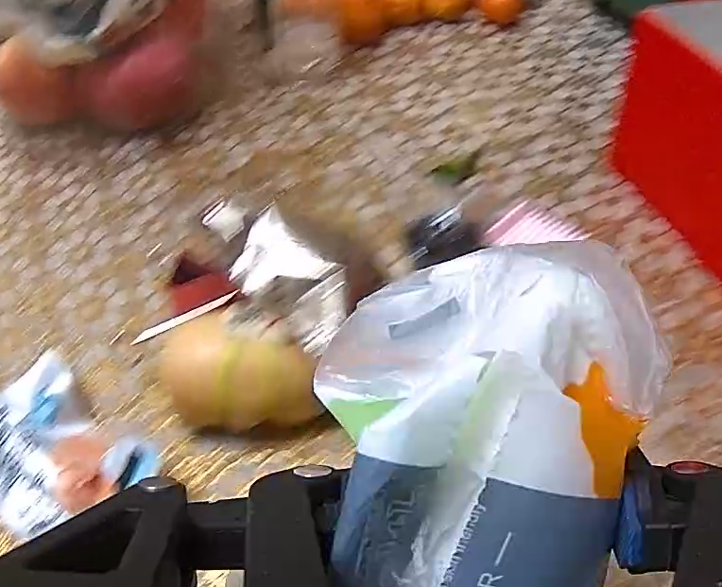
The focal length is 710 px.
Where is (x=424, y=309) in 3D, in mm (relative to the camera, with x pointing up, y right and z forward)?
(-3, 10, 115)

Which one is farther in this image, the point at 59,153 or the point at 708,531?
the point at 59,153

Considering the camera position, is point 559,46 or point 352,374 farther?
point 559,46

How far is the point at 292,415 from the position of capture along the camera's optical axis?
0.283 metres

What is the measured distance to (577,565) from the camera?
0.096 m

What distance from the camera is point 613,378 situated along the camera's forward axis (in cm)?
10.4

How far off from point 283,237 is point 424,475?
0.600 ft

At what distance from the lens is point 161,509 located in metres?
0.095

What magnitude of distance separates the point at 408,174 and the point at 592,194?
10.9 cm

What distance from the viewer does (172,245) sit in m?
0.382

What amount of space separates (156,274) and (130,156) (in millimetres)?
114

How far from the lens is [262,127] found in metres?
0.454

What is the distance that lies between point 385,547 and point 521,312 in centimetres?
4.1

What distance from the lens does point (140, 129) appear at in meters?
0.460

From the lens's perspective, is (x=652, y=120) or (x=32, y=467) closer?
(x=32, y=467)

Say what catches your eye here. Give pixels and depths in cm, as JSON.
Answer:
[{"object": "tissue paper pack", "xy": [496, 393], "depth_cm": 10.0}, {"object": "snack packet", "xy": [36, 449], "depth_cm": 27.8}]

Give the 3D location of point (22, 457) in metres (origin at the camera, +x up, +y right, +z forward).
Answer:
(-0.070, -0.150, 0.277)

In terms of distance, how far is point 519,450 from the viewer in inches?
3.82
